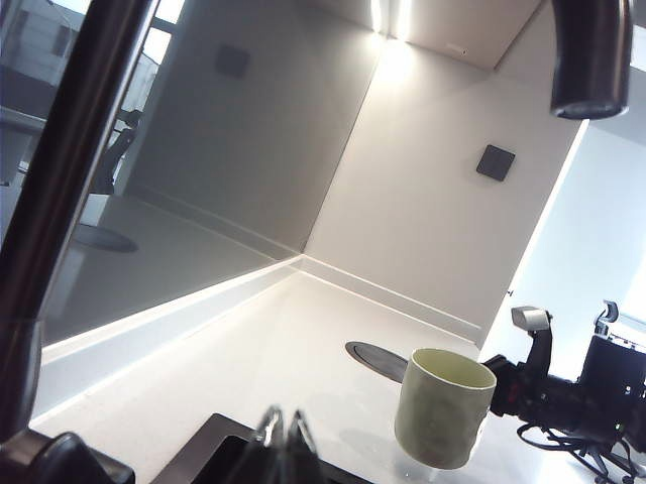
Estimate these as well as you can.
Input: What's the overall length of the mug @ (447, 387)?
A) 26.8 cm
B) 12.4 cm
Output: B)
